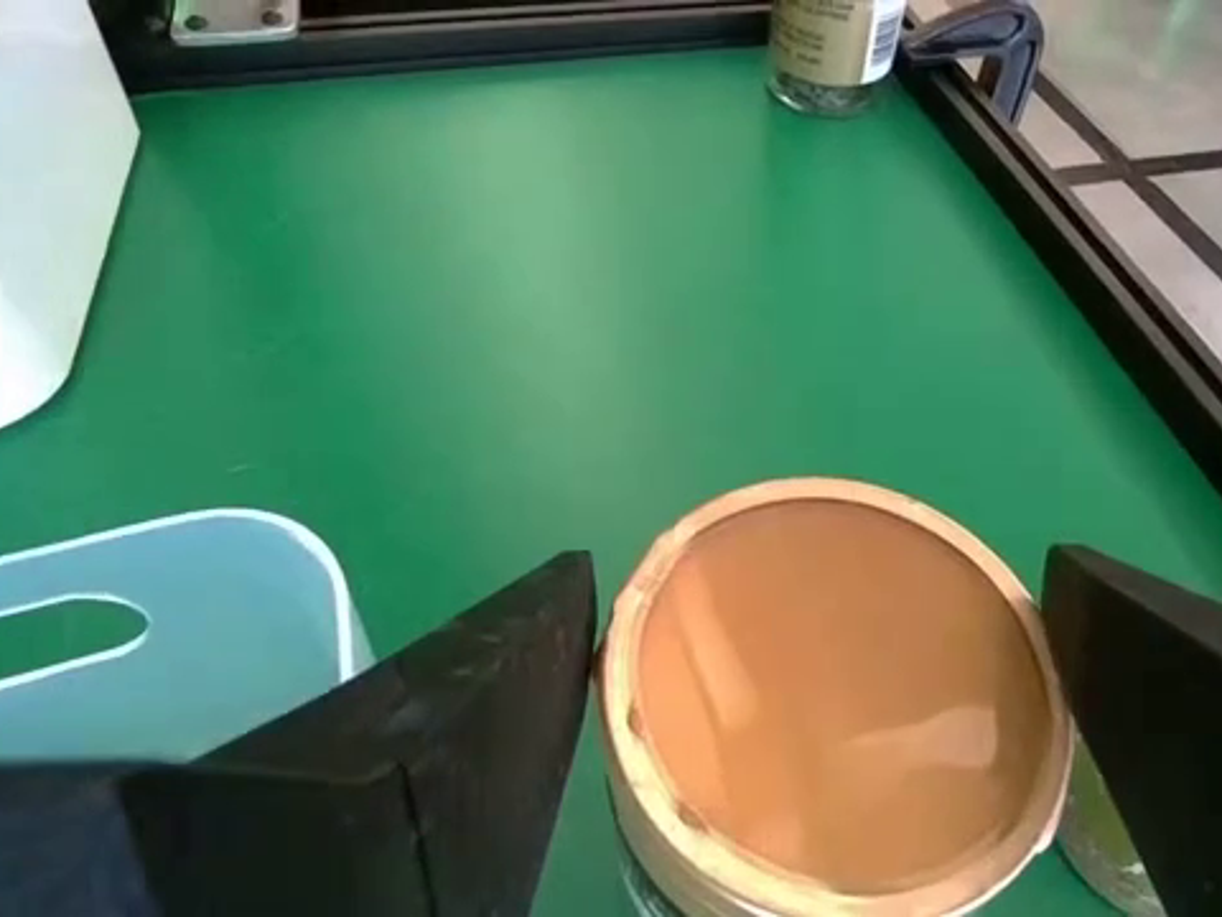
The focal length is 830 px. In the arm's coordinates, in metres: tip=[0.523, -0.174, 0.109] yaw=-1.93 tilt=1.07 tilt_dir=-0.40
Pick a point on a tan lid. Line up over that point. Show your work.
Tan lid: pixel (838, 673)
Where the gripper would land: (806, 614)
Gap right in the image ≈ 0.005 m
Gap up in the image ≈ -0.007 m
Image right, in the arm's axes = (cos(yaw), sin(yaw)) = (cos(-1.93), sin(-1.93)) = (-0.352, -0.936)
Image up, in the arm's axes = (-sin(yaw), cos(yaw)) = (0.936, -0.352)
Move = gap right × image right + gap up × image up = 0.005 × (-0.352, -0.936) + (-0.007) × (0.936, -0.352) = (-0.008, -0.002) m
New position = tip + move = (0.523, -0.174) + (-0.008, -0.002) = (0.515, -0.176) m
Distance to move = √((-0.008)² + (-0.002)²) = 0.008 m
Lined up to begin with (within 0.02 m)? 0.008 < 0.02, so yes
